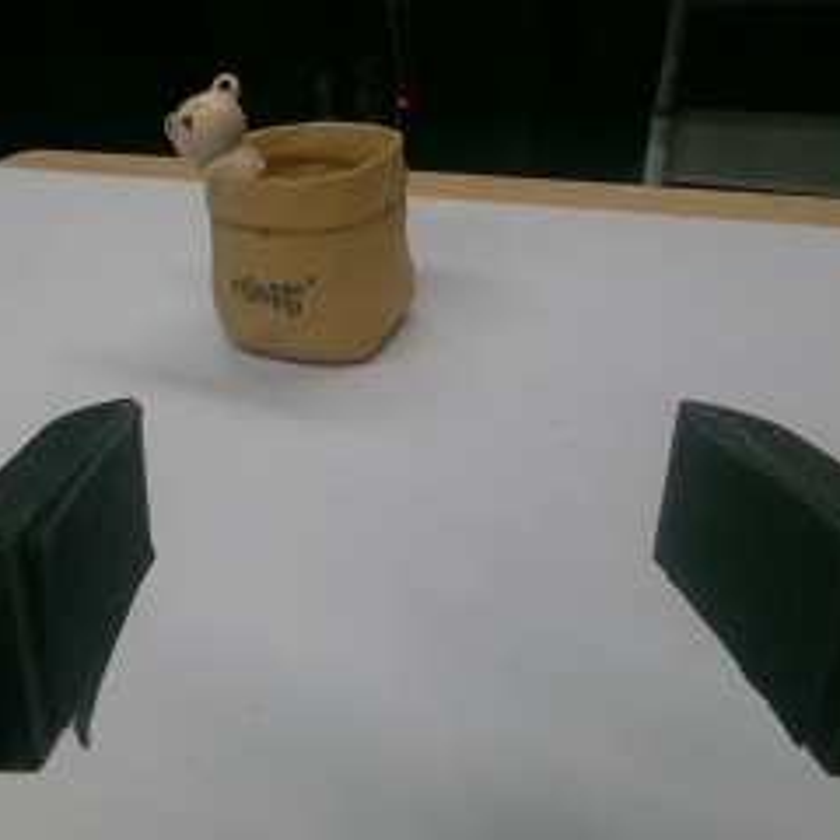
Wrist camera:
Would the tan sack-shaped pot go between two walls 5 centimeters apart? nope
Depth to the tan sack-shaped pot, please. 27.7 centimeters
